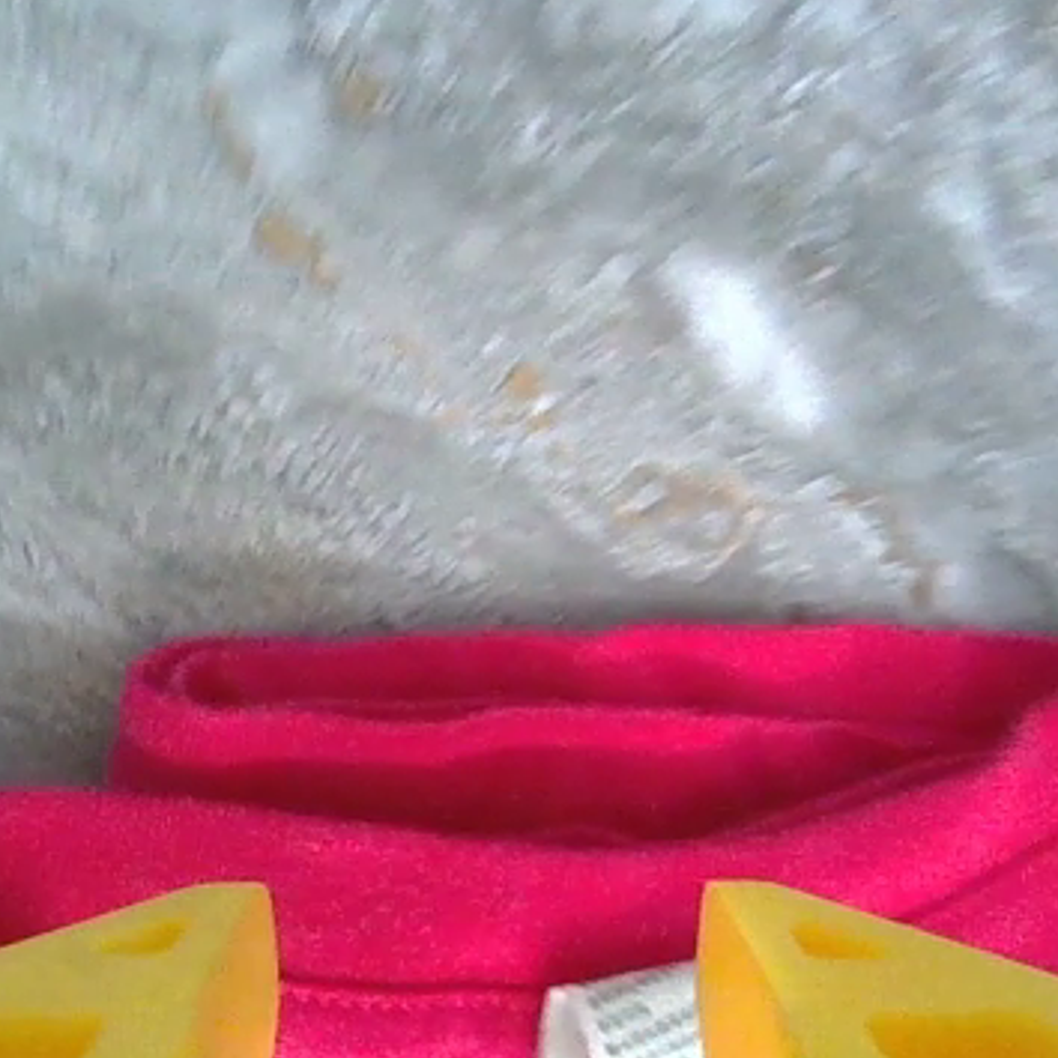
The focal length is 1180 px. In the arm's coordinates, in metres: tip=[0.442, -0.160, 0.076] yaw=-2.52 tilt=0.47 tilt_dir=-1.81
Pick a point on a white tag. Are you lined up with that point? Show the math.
White tag: pixel (617, 1035)
Going straight down, the gripper lands at: (344, 757)
Gap right in the picture ≈ 0.027 m
Gap up in the picture ≈ -0.031 m
Picture right, in the arm's axes = (cos(yaw), sin(yaw)) = (cos(-2.52), sin(-2.52)) = (-0.813, -0.582)
Picture up, in the arm's axes = (-sin(yaw), cos(yaw)) = (0.582, -0.813)
Move = gap right · picture right + gap up · picture up = 0.027 · (-0.813, -0.582) + (-0.031) · (0.582, -0.813) = (-0.040, 0.009) m
Target = tip + move = (0.442, -0.160) + (-0.040, 0.009) = (0.402, -0.151) m
Length of the move = √((-0.040)² + 0.009²) = 0.041 m
Lined up (within 0.02 m)? 0.041 ≥ 0.02, so no
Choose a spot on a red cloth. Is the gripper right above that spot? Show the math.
Red cloth: pixel (485, 820)
Going straight down, the gripper lands at: (344, 757)
Gap right in the picture ≈ 0.017 m
Gap up in the picture ≈ -0.010 m
Picture right, in the arm's axes = (cos(yaw), sin(yaw)) = (cos(-2.52), sin(-2.52)) = (-0.813, -0.582)
Picture up, in the arm's axes = (-sin(yaw), cos(yaw)) = (0.582, -0.813)
Move = gap right · picture right + gap up · picture up = 0.017 · (-0.813, -0.582) + (-0.010) · (0.582, -0.813) = (-0.020, -0.002) m
Target = tip + move = (0.442, -0.160) + (-0.020, -0.002) = (0.422, -0.162) m
Length of the move = √((-0.020)² + (-0.002)²) = 0.02010 m
Lined up (within 0.02 m)? 0.02010 ≥ 0.02, so no
